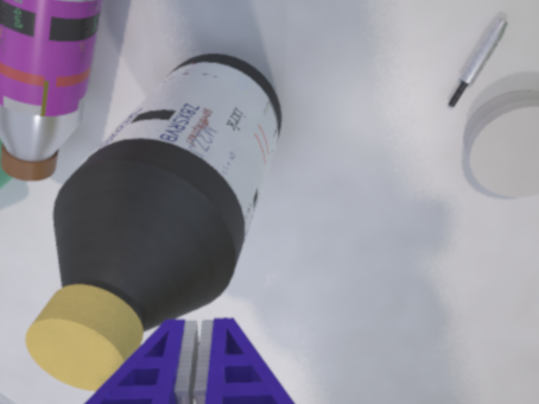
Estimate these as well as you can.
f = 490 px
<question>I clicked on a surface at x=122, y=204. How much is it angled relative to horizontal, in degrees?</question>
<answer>56</answer>
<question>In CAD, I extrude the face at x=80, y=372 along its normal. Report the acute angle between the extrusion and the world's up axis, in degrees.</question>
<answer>0</answer>
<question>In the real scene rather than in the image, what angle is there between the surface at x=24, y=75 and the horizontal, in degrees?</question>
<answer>15</answer>
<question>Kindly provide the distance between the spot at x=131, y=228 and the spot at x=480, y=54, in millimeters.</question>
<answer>174</answer>
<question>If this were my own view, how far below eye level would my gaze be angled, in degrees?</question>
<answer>55</answer>
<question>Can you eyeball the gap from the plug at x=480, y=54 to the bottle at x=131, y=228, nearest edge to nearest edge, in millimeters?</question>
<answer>83</answer>
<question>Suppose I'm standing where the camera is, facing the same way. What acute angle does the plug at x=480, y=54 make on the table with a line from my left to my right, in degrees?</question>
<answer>71</answer>
